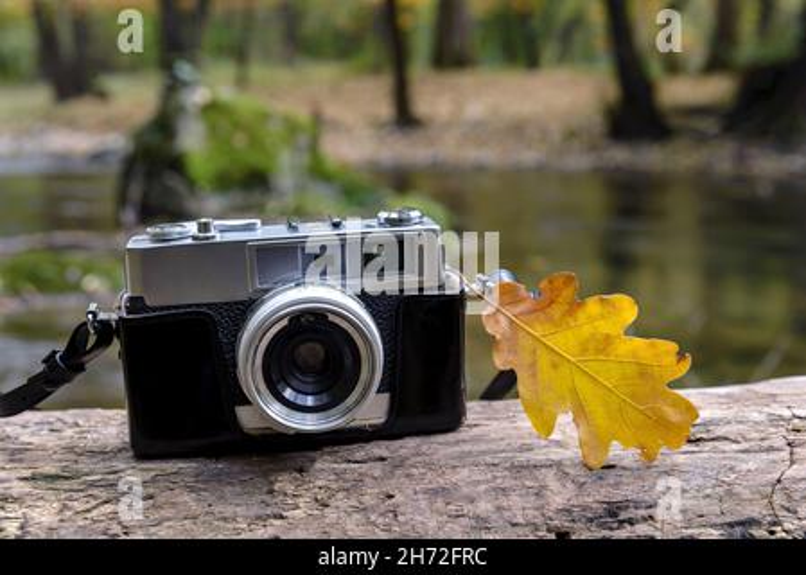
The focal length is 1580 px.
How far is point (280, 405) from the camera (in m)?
0.607
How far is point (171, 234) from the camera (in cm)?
60.3
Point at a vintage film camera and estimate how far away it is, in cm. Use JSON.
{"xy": [289, 335], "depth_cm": 60.4}
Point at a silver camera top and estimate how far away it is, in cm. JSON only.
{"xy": [284, 256], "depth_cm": 61.0}
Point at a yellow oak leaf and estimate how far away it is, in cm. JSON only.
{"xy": [589, 369], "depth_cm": 61.0}
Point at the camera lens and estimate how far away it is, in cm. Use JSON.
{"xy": [309, 358], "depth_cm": 61.9}
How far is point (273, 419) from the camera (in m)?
0.602
